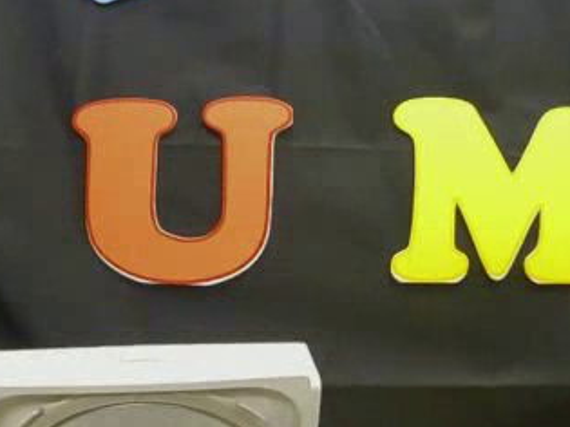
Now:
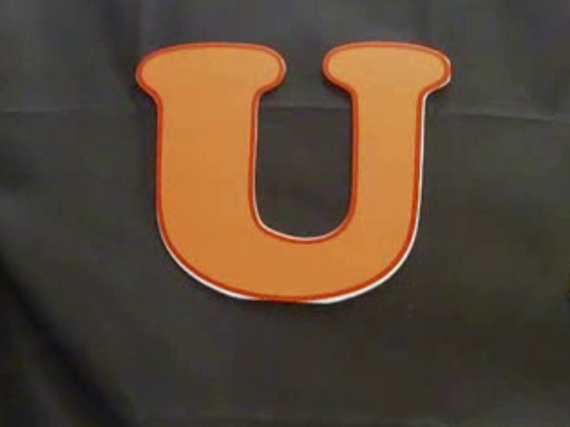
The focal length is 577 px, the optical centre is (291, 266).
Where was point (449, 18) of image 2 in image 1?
[294, 76]
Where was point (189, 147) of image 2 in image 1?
[108, 174]
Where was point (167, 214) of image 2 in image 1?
[92, 221]
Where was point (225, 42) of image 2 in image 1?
[135, 98]
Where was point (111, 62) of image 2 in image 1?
[54, 110]
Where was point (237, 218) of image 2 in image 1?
[142, 224]
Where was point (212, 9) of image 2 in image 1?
[127, 72]
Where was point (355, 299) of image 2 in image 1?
[227, 282]
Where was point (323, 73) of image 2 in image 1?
[202, 120]
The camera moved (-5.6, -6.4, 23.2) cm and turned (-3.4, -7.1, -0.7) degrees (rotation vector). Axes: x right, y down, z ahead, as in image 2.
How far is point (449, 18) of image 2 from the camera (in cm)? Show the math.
In image 1: (294, 76)
Lens distortion: too large to triangulate
Estimated depth ≈ 52.8 cm
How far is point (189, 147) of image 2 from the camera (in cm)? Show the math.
In image 1: (108, 174)
Lens distortion: too large to triangulate
Estimated depth ≈ 59.3 cm
